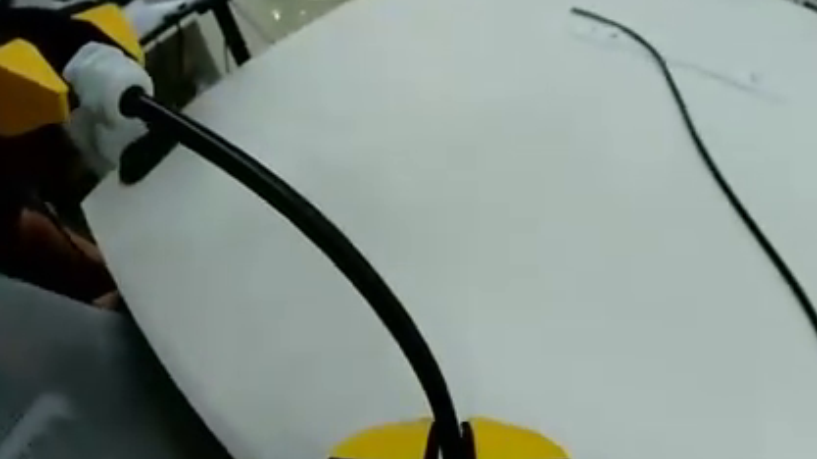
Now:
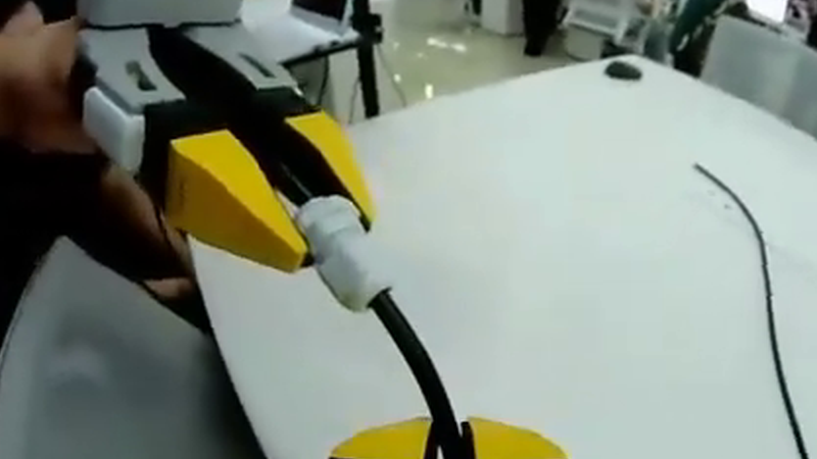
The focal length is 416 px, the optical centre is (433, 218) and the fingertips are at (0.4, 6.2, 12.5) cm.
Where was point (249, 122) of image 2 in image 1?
[43, 32]
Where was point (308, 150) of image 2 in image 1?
[86, 26]
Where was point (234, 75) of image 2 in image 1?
[38, 11]
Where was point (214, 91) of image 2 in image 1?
[18, 24]
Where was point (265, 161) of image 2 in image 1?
[48, 49]
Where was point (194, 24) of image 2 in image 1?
out of view
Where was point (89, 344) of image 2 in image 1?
[9, 350]
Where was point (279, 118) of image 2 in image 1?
[67, 18]
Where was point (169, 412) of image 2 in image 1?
[98, 395]
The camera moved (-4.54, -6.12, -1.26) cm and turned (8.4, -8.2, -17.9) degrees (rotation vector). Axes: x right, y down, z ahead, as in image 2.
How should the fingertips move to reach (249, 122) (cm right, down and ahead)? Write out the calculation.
Same point in image 1: (43, 32)
Lens distortion: too large to triangulate
Depth by eye: about 13.6 cm
Right of the camera: about -6.6 cm
Down from the camera: about -3.5 cm
From the fingertips = (right, down, depth) - fingertips = (-6.6, -3.5, 13.6) - (0.4, 6.2, 12.5) = (-7.0, -9.7, 1.1) cm
If I closed now, would that point be between the fingertips? no
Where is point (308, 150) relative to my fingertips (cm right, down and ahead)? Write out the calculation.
Same point in image 1: (86, 26)
Lens distortion: too large to triangulate
Depth by eye: about 13.2 cm
Right of the camera: about -4.1 cm
Down from the camera: about -2.3 cm
From the fingertips = (right, down, depth) - fingertips = (-4.1, -2.3, 13.2) - (0.4, 6.2, 12.5) = (-4.5, -8.5, 0.7) cm
If I closed now, would that point be between the fingertips? no
